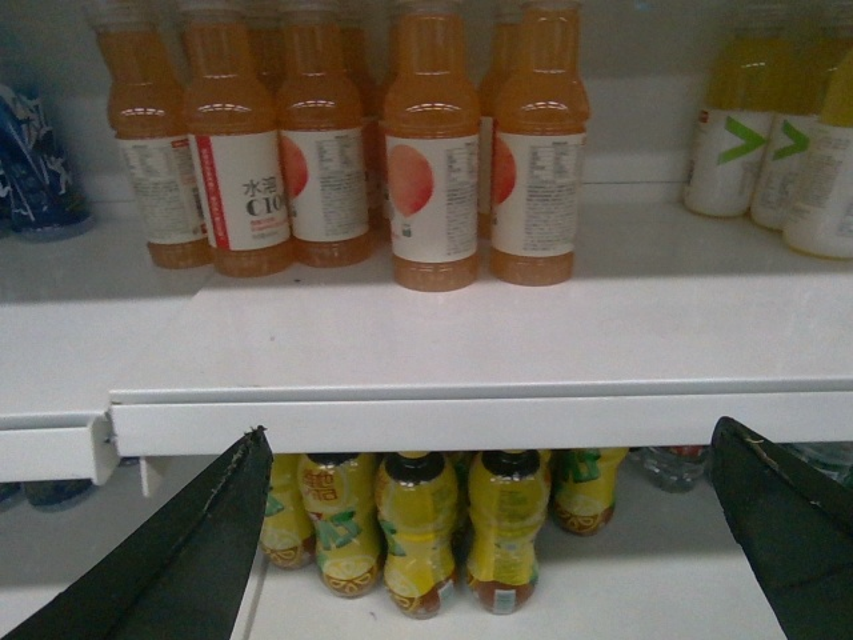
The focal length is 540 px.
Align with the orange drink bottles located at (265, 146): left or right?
left
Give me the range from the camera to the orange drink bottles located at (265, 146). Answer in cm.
approx. 37.5 cm
